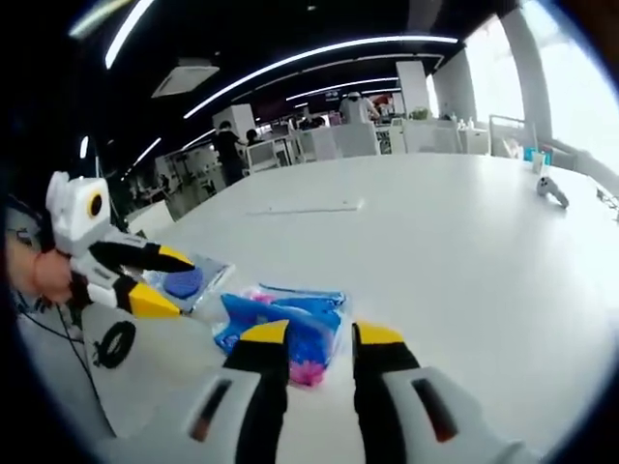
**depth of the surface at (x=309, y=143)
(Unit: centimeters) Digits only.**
208.3

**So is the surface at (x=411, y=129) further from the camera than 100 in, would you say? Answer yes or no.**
No.

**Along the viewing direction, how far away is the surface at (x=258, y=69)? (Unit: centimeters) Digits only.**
298.7

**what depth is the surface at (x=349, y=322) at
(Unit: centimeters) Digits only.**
19.3

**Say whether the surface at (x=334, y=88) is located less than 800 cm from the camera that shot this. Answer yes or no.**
Yes.

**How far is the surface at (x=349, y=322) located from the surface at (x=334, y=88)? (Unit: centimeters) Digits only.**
583.6

